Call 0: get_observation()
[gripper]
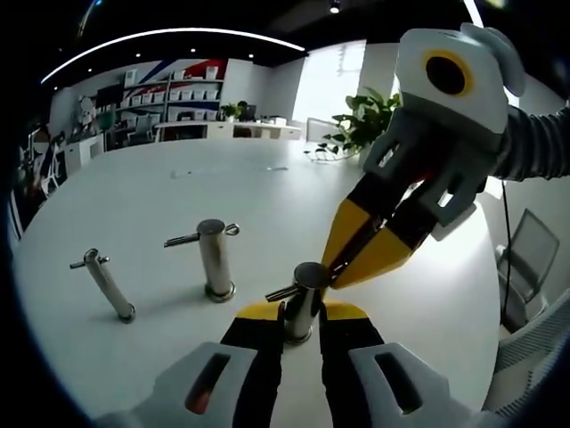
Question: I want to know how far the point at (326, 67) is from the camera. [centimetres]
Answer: 293.4 centimetres.

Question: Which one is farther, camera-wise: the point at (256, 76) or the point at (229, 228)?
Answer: The point at (256, 76).

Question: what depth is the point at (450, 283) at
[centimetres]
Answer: 18.8 centimetres.

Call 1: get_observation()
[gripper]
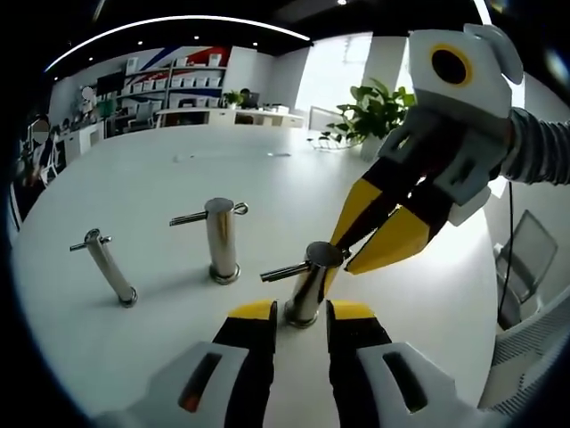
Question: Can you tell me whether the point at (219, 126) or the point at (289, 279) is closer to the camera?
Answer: The point at (289, 279).

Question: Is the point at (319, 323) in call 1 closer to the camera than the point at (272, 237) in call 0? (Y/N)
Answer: Y.

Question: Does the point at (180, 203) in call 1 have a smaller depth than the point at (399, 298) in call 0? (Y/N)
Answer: N.

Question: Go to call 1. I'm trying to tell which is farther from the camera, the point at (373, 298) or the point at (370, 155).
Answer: The point at (370, 155).

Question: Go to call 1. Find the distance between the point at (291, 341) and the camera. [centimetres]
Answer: 10.7 centimetres.

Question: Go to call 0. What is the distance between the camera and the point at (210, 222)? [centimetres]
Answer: 11.3 centimetres.

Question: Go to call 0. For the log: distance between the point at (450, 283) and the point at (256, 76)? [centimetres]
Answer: 592.0 centimetres.

